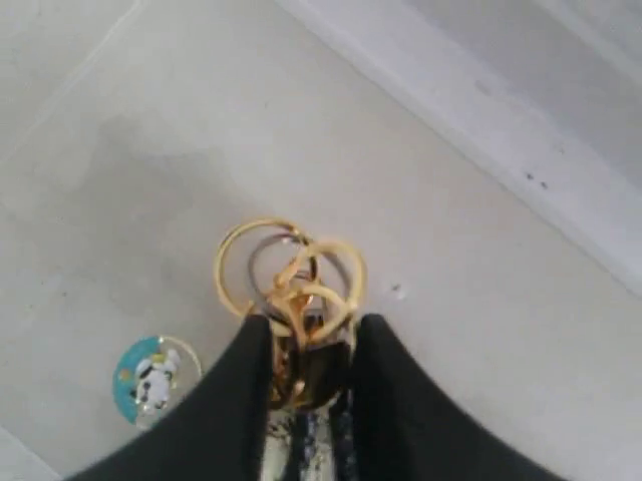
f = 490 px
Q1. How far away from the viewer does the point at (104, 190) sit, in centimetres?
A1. 16.0 centimetres

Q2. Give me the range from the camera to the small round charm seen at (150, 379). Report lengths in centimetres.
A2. 15.1 centimetres

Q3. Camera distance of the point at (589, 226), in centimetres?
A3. 16.3 centimetres

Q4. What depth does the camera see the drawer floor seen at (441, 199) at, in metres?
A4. 0.165 metres

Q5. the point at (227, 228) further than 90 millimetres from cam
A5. yes

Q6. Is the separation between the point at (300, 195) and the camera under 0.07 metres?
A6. no

